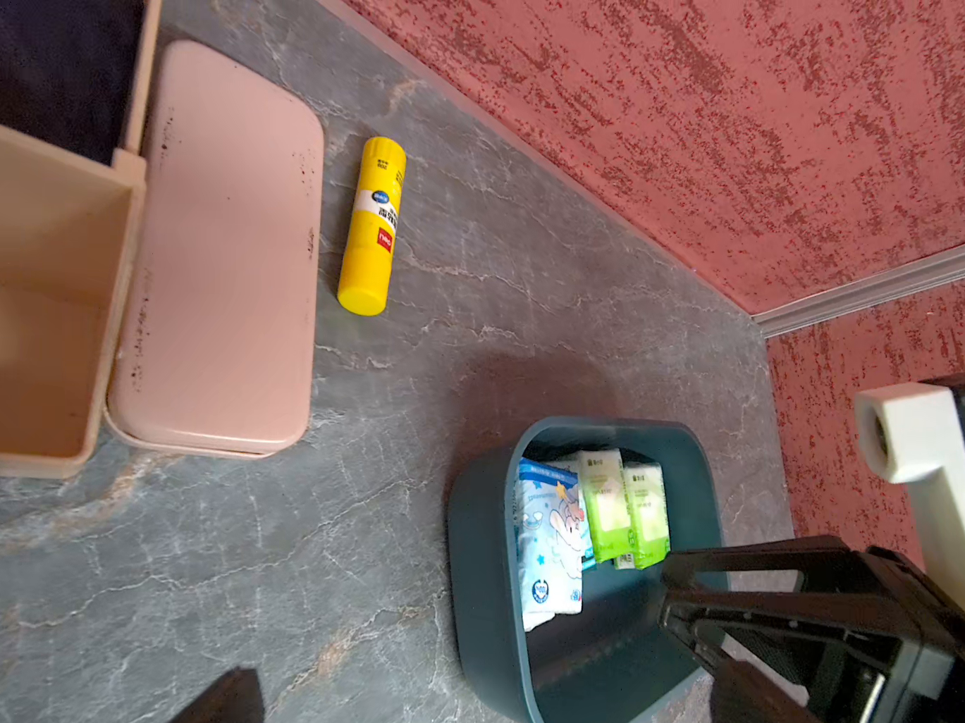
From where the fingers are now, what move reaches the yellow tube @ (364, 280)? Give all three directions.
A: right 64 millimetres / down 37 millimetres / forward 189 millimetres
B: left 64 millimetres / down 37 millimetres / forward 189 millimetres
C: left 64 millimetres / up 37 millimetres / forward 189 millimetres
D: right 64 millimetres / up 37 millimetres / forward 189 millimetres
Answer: C
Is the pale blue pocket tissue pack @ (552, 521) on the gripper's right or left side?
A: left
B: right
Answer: B
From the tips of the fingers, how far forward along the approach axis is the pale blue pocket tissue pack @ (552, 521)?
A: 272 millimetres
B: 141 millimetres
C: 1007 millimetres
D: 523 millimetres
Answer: B
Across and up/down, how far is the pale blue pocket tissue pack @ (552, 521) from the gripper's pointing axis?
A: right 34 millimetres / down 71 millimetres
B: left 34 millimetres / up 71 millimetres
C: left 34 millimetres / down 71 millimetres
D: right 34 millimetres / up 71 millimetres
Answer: A
